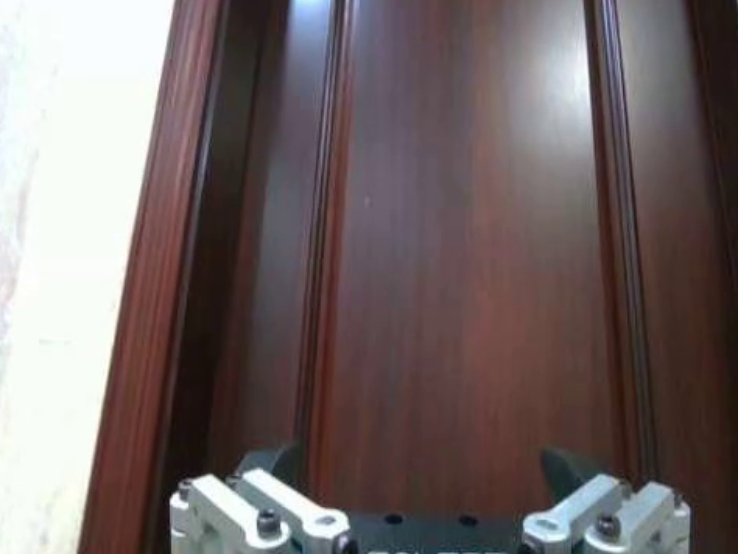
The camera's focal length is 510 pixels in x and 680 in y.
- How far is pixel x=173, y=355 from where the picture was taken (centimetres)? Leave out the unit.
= 58.3
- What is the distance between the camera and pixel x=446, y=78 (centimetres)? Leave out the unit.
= 76.2
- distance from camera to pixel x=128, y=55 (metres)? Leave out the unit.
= 0.684
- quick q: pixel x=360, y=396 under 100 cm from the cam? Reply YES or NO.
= YES
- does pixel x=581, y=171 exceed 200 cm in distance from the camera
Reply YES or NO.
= NO
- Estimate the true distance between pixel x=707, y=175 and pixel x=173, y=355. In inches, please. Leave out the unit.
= 27.2
